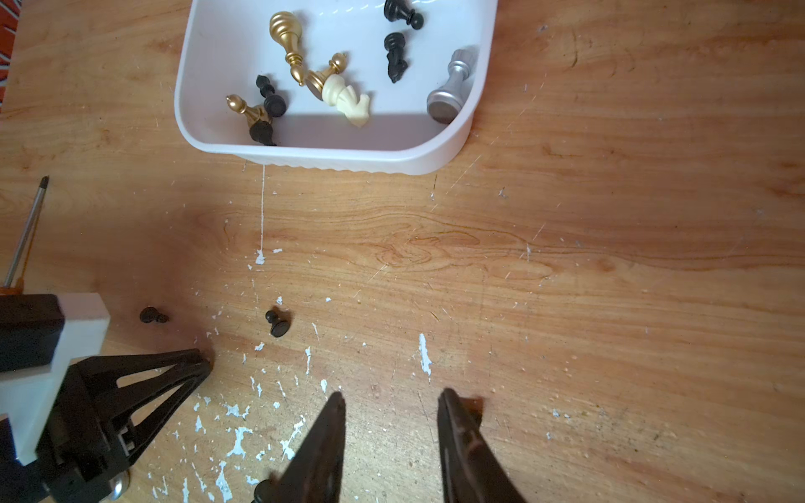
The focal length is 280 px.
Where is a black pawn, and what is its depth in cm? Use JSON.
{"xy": [275, 105], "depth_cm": 26.4}
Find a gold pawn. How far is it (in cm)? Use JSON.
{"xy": [314, 79], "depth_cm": 24.2}
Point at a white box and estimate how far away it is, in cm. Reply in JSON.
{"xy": [230, 49], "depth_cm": 26.2}
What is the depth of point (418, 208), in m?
0.229
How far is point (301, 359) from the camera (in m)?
0.248
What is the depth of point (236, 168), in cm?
29.3
